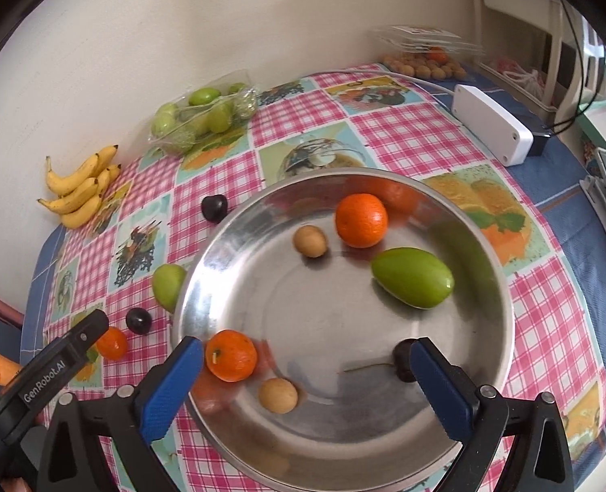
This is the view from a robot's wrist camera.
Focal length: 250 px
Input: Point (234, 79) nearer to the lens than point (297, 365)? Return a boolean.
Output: false
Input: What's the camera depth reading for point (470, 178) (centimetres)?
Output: 19.7 centimetres from the camera.
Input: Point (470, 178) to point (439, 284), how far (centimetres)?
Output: ~13.9 centimetres
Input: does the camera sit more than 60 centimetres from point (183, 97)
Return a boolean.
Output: false
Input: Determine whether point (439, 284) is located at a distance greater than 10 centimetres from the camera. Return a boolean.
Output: true
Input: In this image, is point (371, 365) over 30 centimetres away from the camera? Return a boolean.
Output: false
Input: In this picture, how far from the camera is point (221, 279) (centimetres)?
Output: Around 19.5 centimetres.
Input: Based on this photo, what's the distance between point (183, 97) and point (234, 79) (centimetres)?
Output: Roughly 9.5 centimetres in a straight line.
